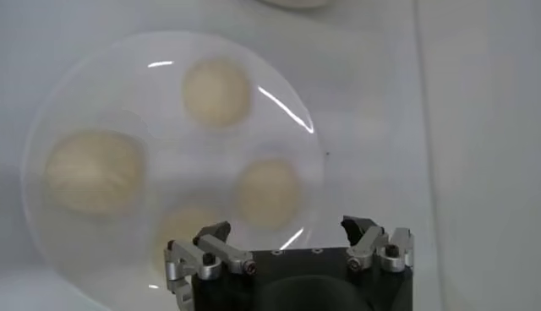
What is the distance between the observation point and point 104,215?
0.28m

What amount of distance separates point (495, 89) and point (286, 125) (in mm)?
305

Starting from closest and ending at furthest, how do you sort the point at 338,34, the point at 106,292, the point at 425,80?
the point at 106,292
the point at 338,34
the point at 425,80

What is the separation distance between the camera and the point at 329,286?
13.3 cm

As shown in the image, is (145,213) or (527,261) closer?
(145,213)

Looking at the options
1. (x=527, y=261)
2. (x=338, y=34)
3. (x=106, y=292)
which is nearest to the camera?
(x=106, y=292)

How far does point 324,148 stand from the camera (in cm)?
40.8

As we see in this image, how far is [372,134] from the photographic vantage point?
17.70 inches

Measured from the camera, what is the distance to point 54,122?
26.3cm

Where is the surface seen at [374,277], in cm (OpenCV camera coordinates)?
(5.2, 6.0, 14.3)

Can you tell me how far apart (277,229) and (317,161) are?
0.354 ft

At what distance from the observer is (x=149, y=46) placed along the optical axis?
1.011ft

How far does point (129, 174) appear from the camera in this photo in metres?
0.30

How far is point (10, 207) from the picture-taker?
0.835 ft

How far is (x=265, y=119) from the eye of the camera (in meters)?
0.37

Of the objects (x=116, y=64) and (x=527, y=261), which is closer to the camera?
(x=116, y=64)

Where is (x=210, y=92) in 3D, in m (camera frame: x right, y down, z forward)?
(-0.077, -0.084, 0.342)

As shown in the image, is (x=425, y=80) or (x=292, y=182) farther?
(x=425, y=80)

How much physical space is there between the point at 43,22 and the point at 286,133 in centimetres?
29.4

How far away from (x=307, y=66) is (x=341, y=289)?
353 mm

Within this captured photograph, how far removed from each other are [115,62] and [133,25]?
66mm

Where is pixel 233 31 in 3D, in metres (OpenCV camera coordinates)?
(-0.053, -0.176, 0.379)

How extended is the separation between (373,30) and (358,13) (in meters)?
0.04
